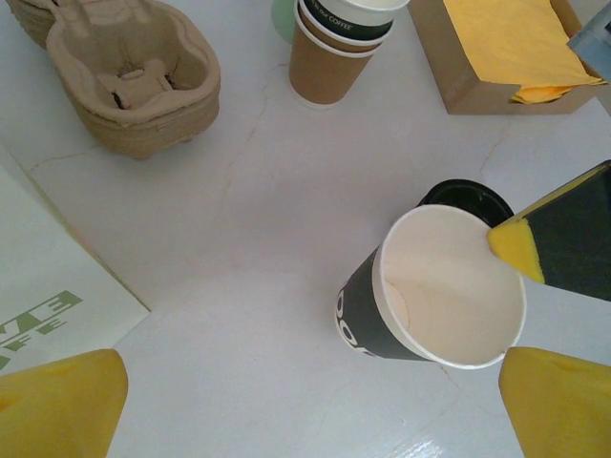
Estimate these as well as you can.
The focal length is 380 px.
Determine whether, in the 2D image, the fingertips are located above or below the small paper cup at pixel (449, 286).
Below
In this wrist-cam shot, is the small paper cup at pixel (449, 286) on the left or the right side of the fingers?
Right
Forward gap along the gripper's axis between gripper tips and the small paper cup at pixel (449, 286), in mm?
Around 136mm
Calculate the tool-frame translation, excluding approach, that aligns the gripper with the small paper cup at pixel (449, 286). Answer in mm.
91mm right, 69mm down
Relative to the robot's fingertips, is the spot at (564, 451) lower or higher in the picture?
Lower
